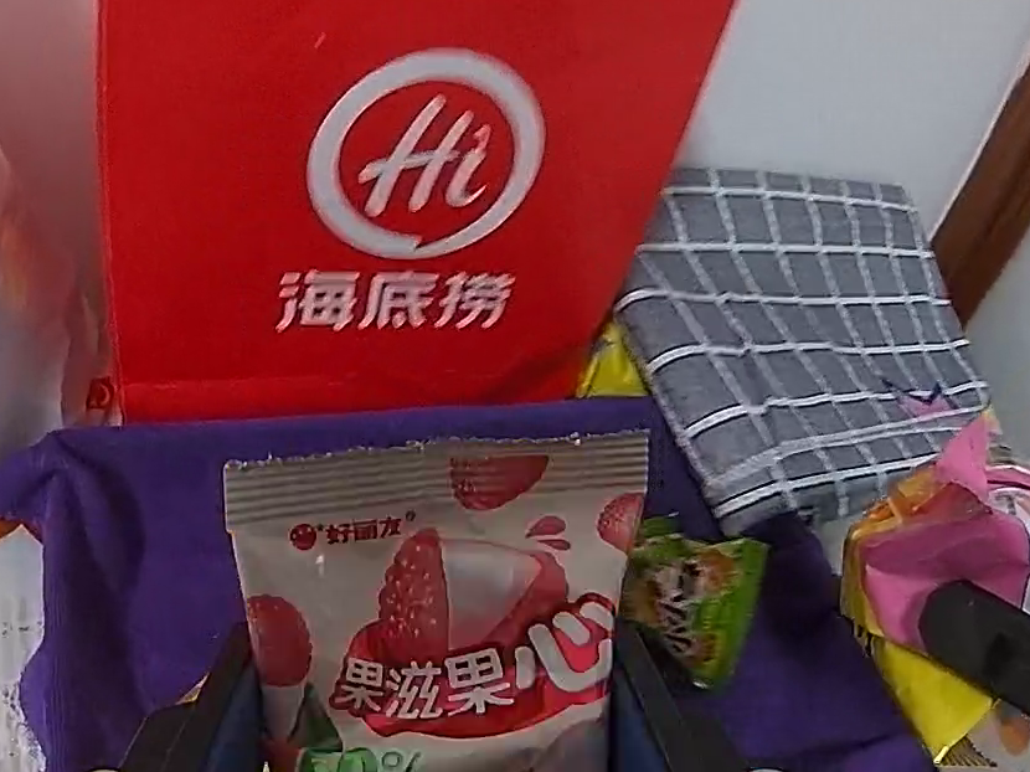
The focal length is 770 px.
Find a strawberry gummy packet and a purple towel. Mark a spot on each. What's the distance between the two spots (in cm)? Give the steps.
Strawberry gummy packet: pixel (428, 591), depth ≈ 10.8 cm
Purple towel: pixel (118, 502), depth ≈ 29.1 cm
Difference in the image plane ≈ 12.6 cm
Depth difference = 29.1 - 10.8 = 18.3 cm
Distance = √(difference in the image plane² + depth difference²) = √(12.6² + 18.3²) = 22.2 cm
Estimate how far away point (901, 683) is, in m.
0.152
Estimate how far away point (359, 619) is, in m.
0.105
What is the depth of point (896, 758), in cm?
27.1
